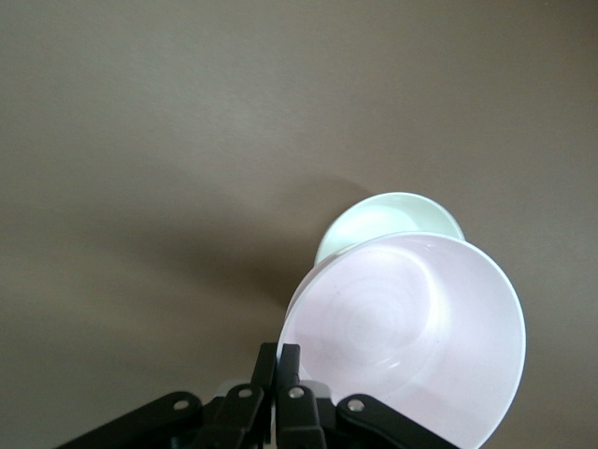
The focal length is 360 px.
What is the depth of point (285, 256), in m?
0.300
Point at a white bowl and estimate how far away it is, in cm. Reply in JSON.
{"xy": [409, 320], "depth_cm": 20.3}
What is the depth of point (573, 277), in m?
0.348
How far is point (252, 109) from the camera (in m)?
0.277
